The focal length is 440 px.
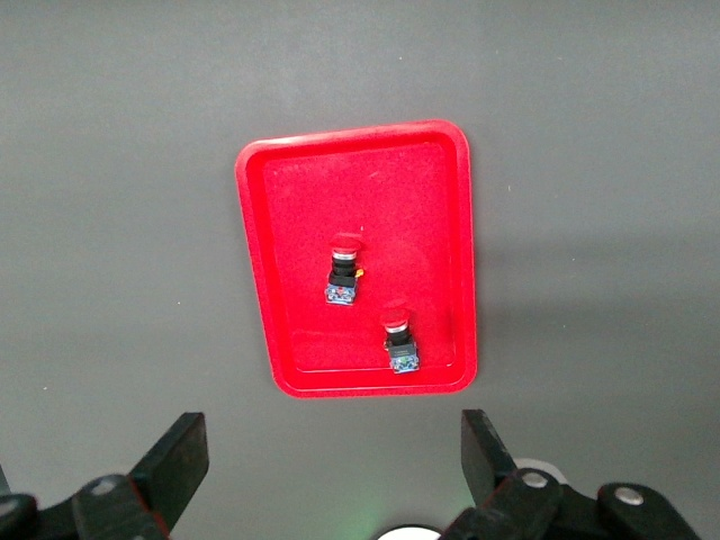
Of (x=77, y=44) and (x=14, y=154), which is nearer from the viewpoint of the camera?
(x=77, y=44)

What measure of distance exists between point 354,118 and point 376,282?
0.198 metres

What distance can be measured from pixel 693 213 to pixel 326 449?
0.554 meters

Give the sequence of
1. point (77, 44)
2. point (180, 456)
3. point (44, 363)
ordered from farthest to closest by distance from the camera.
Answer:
point (44, 363) > point (77, 44) > point (180, 456)

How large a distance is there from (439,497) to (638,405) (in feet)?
0.992

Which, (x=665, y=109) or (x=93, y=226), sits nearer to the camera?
(x=665, y=109)

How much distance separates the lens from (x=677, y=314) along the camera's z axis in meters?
0.522

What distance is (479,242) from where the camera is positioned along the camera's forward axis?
20.56 inches

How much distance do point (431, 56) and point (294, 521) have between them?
26.91 inches

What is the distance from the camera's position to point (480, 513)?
87 mm

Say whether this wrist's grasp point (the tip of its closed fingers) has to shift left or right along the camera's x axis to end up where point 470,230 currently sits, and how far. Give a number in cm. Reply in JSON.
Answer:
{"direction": "right", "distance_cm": 13.3}

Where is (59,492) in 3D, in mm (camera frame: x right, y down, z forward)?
(-504, 360, 716)

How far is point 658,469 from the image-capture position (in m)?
0.586

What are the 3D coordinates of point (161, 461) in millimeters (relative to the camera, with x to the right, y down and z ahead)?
(-55, 51, 118)

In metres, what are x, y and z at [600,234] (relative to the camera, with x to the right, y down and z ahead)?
(0.275, -0.047, 0.504)

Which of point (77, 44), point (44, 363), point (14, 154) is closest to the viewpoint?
point (77, 44)

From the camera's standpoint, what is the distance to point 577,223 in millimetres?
503

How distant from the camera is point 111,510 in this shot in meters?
0.095

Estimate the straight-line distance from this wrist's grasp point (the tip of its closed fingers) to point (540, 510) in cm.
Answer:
8.6

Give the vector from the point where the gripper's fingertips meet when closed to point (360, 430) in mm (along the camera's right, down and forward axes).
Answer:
(6, 159, 454)

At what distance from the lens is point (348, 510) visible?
0.664m

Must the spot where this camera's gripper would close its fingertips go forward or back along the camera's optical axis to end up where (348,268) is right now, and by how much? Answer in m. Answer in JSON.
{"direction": "forward", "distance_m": 0.358}

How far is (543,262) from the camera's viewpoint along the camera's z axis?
0.521 metres

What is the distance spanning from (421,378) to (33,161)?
0.569 m

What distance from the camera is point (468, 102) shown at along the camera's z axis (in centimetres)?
47.7

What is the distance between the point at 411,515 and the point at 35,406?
0.600 meters

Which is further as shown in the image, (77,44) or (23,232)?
(23,232)
